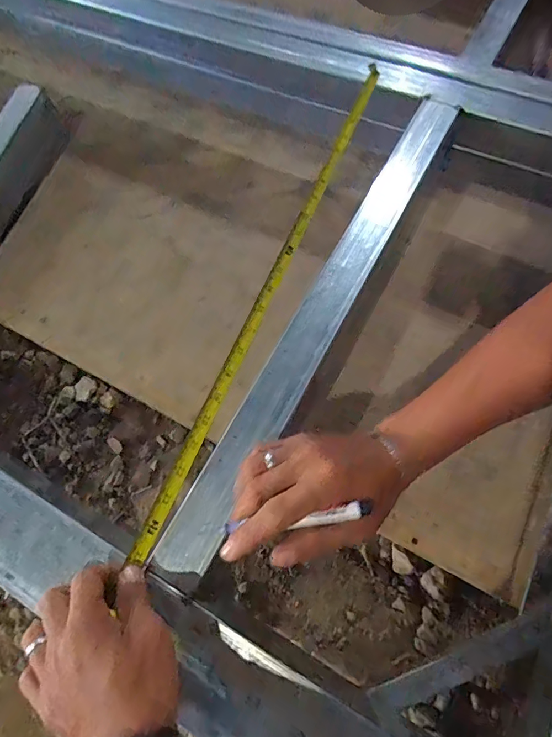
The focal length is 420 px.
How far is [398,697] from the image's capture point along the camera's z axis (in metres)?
0.401

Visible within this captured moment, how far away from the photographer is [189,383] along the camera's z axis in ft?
2.007

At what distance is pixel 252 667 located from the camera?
13.05 inches

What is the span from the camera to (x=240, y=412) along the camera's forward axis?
15.92 inches

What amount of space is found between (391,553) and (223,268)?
47.1 cm

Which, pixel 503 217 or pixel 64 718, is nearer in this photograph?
pixel 64 718

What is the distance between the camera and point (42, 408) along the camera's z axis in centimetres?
64.2

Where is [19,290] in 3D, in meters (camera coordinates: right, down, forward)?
(-0.415, -0.125, 0.685)

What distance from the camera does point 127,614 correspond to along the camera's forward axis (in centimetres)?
30.9

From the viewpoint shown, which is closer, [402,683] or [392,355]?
[402,683]

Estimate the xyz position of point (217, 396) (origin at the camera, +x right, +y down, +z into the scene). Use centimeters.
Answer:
(-5.6, 2.7, 40.0)

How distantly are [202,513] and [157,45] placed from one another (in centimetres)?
77.1

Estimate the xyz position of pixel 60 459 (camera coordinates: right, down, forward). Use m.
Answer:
(-0.311, 0.131, 0.611)

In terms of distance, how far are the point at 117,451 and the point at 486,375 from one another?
495 mm

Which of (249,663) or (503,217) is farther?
(503,217)

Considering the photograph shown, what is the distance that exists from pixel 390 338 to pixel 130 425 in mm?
402

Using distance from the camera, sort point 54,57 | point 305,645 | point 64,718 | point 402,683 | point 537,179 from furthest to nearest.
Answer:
1. point 54,57
2. point 537,179
3. point 305,645
4. point 402,683
5. point 64,718

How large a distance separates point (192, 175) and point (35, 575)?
2.164 feet

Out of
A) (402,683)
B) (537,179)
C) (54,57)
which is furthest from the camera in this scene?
(54,57)

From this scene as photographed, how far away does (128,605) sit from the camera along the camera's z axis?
315 millimetres

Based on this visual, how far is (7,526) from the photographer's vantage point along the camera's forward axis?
1.273 feet

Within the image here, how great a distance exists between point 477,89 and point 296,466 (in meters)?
0.561

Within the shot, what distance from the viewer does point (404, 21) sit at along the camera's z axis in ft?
3.120
